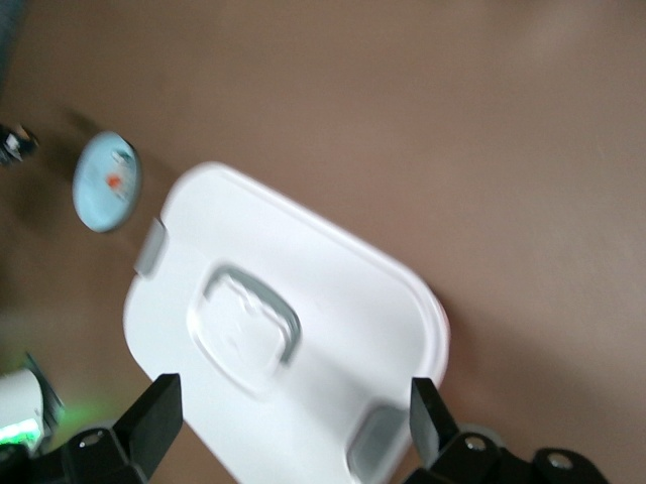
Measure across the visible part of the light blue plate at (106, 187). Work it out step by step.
Physical size ≈ 19.5 cm
Edges: (106, 132), (106, 230)
Apparent size = 230 - 132 = 98 px
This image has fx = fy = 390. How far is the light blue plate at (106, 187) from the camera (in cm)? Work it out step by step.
Depth = focal length * physical size / apparent size = 390 * 19.5 / 98 = 77.6 cm
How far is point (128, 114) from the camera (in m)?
0.760
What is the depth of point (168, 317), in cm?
41.0
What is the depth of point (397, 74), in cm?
48.1
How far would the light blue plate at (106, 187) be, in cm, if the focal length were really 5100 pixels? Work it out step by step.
Depth = focal length * physical size / apparent size = 5100 * 19.5 / 98 = 1014.8 cm
